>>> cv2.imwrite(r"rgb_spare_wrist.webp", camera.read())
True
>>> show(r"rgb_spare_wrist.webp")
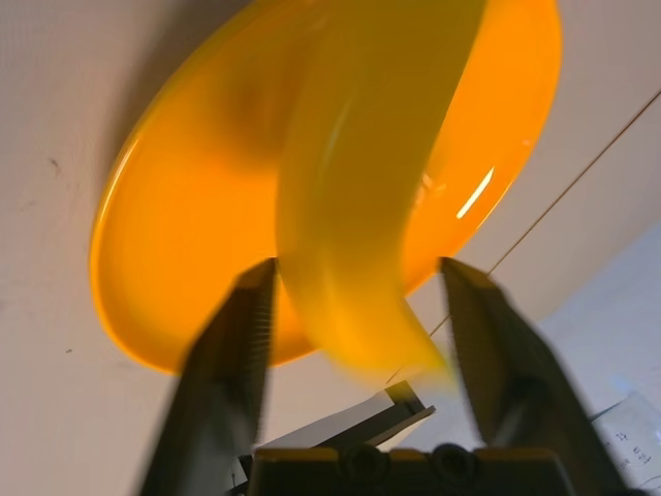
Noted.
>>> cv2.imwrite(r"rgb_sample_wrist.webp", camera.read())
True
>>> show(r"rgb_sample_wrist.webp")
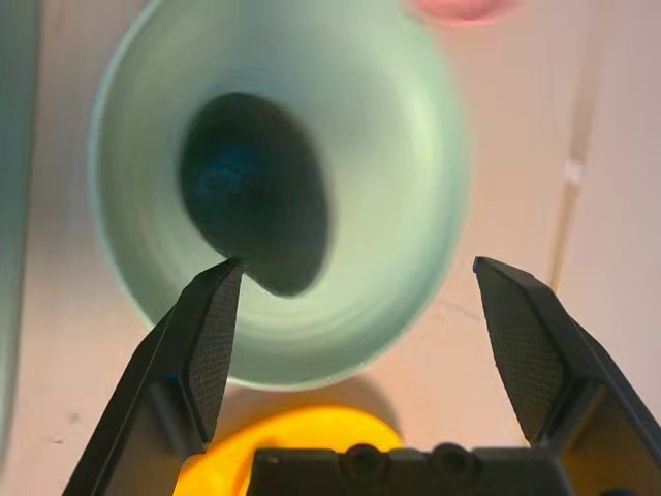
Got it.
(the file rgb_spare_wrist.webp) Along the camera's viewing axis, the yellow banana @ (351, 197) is 96 millimetres out.
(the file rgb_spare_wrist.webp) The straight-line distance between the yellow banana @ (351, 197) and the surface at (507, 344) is 47 millimetres.
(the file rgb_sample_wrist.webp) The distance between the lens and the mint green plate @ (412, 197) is 230 millimetres.
